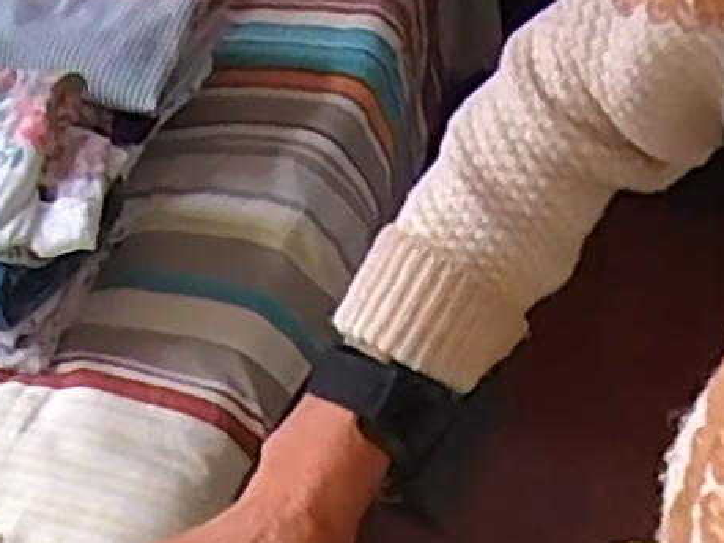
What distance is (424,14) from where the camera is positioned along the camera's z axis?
98.6cm

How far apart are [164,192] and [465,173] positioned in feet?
1.27

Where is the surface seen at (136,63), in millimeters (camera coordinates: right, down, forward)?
(-157, -145, 751)

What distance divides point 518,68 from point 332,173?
36.4 centimetres

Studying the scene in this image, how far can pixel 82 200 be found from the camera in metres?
0.65

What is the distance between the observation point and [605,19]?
42.2 cm

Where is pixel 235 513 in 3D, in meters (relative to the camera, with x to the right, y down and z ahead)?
(-0.054, 0.103, 0.458)

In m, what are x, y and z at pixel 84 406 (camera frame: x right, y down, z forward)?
(-0.169, 0.082, 0.646)

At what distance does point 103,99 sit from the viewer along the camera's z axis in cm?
75.2

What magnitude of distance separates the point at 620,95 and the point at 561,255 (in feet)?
0.27

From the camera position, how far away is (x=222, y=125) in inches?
33.38

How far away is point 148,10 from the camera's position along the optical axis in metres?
0.78

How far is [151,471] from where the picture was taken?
0.63 metres

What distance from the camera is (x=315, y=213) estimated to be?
0.79m

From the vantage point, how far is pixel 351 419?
0.45 metres

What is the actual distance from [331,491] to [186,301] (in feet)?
1.01
